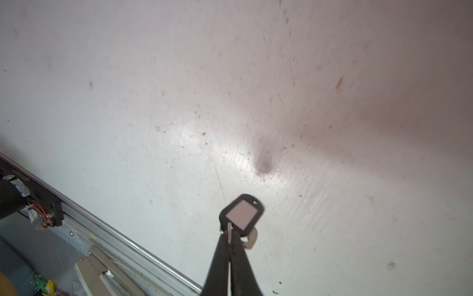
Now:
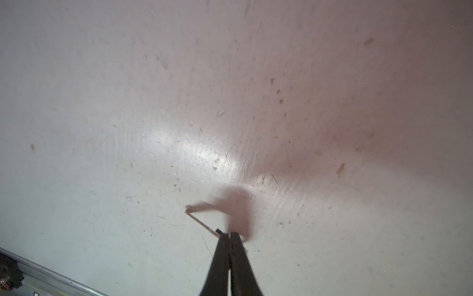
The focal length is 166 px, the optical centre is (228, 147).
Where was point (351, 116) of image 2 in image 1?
[347, 28]
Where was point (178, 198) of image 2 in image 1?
[198, 126]
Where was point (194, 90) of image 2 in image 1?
[218, 18]
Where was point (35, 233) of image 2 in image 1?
[80, 171]
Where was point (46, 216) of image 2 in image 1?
[91, 152]
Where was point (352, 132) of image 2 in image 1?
[348, 44]
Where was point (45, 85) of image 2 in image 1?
[108, 27]
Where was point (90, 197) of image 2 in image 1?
[127, 129]
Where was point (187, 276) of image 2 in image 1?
[198, 213]
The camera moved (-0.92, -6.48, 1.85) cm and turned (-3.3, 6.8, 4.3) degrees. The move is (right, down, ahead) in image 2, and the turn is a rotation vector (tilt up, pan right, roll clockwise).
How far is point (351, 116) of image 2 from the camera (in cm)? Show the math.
In image 1: (347, 28)
Lens distortion: small, but non-square pixels can throw off triangulation
Depth ≈ 8.8 cm
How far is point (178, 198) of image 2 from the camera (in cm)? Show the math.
In image 1: (198, 126)
Lens distortion: small
With the camera's turn undone = (198, 126) rotated by (3.3, -6.8, -4.3) degrees = (175, 119)
Disparity in y = 119 − 198 = -79 px
Pixels from centre = 119 − 147 = -28 px
Depth = (focal length × move down − pixels from centre × move ahead) ÷ disparity = (166 × (-6.48) − (-28) × 1.85) ÷ (-79) = (-1075.68 − (-51.8)) ÷ (-79) = -1023.88 ÷ (-79) = 13.0 cm
